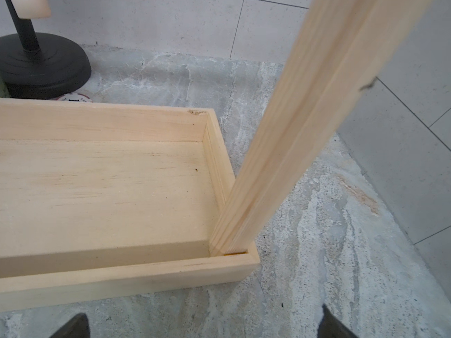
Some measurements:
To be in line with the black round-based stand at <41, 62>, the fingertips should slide 18.3 cm to the left.
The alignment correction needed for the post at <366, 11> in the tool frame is 3.9 cm to the right and 9.9 cm up.
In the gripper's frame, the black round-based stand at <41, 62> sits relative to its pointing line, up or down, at 9.3 cm up.
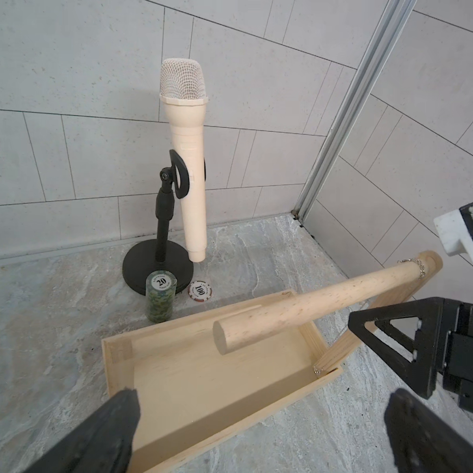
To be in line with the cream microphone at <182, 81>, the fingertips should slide 7.5 cm to the left.
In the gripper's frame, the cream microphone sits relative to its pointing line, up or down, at 10.7 cm up.
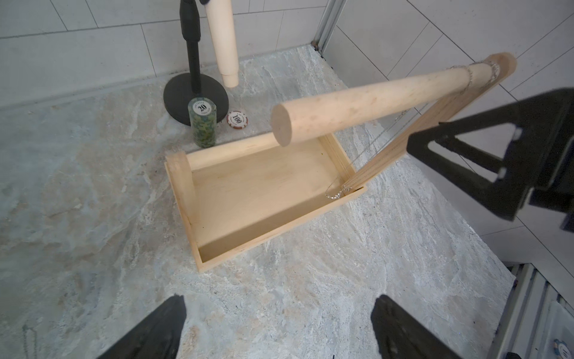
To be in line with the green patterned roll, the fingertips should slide 11.0 cm to the left.
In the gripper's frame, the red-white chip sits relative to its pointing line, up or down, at 2.3 cm up.
